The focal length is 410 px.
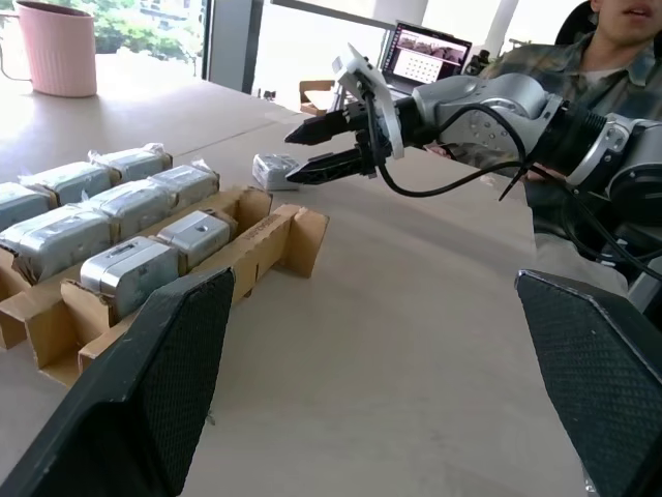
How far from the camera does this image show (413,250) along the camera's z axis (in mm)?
368

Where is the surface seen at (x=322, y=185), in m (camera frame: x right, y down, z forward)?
(-0.010, -0.070, 0.446)

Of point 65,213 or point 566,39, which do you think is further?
point 566,39

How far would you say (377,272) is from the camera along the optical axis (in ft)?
1.054

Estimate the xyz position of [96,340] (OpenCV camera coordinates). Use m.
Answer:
(-0.099, 0.038, 0.171)

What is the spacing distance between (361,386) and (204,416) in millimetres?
151

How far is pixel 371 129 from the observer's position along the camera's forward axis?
0.356m

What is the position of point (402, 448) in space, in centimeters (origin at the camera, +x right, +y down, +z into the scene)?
(3.4, 9.5, 19.4)

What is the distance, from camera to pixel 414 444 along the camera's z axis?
197mm

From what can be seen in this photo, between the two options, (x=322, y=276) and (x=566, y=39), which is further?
(x=566, y=39)

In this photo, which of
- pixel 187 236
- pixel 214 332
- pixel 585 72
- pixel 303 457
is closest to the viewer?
pixel 214 332

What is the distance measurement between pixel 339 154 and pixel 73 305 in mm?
272

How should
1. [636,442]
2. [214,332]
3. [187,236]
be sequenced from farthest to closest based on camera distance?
1. [187,236]
2. [214,332]
3. [636,442]

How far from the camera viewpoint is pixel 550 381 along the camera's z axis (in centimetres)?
8.6

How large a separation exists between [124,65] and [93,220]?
0.604 meters

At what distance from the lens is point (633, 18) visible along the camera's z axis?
828 mm

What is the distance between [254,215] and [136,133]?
0.244 meters

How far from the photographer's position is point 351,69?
0.326m

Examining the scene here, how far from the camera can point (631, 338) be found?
0.065 metres

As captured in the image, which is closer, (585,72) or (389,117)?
(389,117)

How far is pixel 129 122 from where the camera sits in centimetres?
46.7

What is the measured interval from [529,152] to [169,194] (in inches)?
11.34
